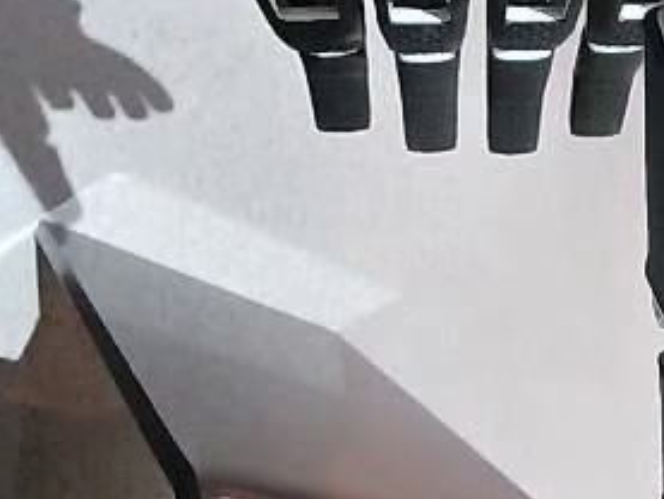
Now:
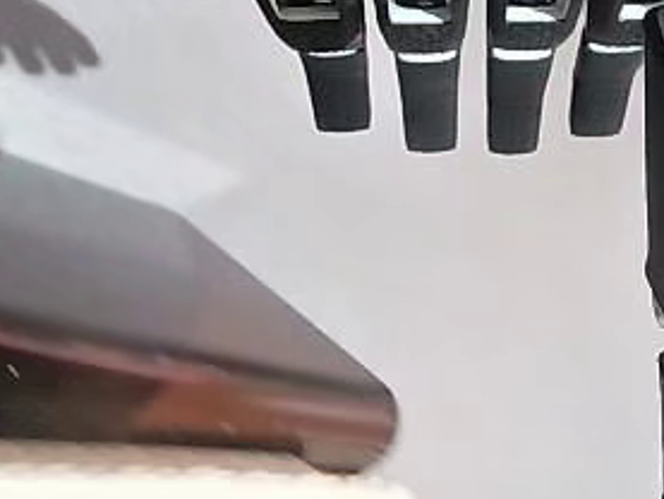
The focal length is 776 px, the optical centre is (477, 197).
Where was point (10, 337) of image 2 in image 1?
out of view
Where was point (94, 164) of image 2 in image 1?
[267, 290]
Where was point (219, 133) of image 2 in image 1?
[380, 256]
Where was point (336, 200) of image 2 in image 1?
[481, 322]
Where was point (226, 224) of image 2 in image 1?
[380, 348]
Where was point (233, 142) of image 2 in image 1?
[392, 265]
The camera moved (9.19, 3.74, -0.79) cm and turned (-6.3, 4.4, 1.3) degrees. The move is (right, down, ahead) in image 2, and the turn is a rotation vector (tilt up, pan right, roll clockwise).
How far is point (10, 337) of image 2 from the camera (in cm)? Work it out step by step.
Match in image 1: out of view, so can't triangulate
Depth ~ 30.8 cm
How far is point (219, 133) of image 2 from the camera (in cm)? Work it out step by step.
Match in image 1: (380, 256)
Lens distortion: small
With the camera's turn undone = (380, 256) rotated by (6.3, -4.4, -1.3) degrees = (319, 174)
Disparity in x = 319 - 219 = 100 px
Pixels from centre = 319 - 477 = -158 px
Depth = (focal length * move right - pixels from centre * move ahead) / disparity = (776 * 9.19 - (-158) * (-0.79)) / 100 = (7131.44 - 124.82) / 100 = 7006.62 / 100 = 70.1 cm
